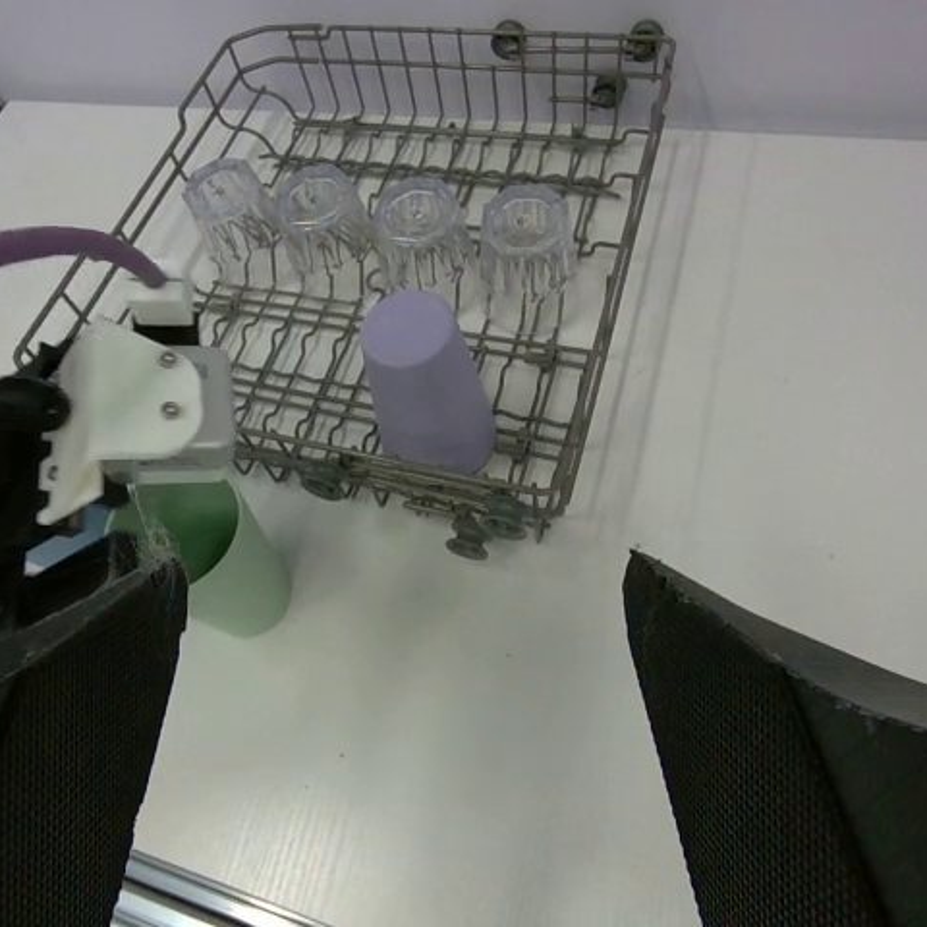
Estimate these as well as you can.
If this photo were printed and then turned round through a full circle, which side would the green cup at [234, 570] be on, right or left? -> left
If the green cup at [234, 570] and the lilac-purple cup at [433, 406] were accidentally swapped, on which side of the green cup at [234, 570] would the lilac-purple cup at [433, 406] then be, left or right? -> left
